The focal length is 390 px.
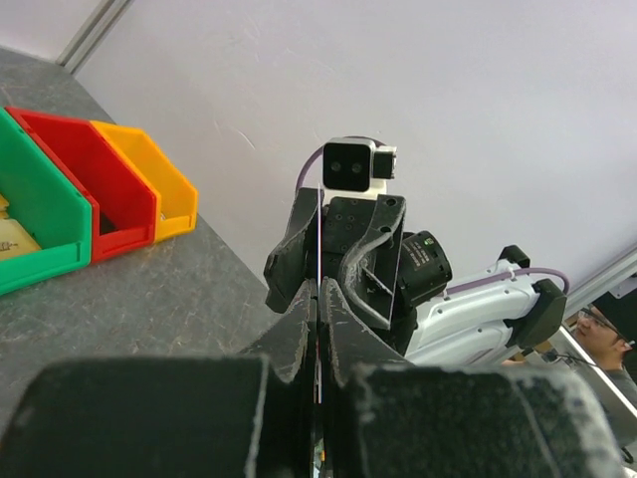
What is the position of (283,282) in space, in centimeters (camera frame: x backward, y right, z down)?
(-22.3, -2.4, 2.4)

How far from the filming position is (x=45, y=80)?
2.186ft

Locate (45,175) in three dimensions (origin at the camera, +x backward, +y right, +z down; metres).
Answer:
(-0.401, -0.290, -0.067)

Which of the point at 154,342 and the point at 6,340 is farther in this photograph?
the point at 154,342

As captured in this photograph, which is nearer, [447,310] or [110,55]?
[447,310]

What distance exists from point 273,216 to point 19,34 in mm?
539

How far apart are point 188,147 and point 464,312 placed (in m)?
0.62

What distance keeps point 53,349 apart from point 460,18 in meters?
0.77

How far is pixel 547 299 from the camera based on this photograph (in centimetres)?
45.9

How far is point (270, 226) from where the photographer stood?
2.635ft

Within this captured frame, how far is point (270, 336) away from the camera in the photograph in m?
0.09

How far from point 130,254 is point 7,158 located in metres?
0.18

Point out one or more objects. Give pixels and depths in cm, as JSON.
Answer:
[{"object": "card", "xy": [318, 234], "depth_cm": 29.3}]

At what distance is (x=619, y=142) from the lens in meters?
0.68

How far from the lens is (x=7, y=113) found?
0.40m

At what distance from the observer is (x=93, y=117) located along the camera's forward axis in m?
0.71

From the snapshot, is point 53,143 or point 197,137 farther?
point 197,137

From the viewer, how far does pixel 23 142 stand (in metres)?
0.40
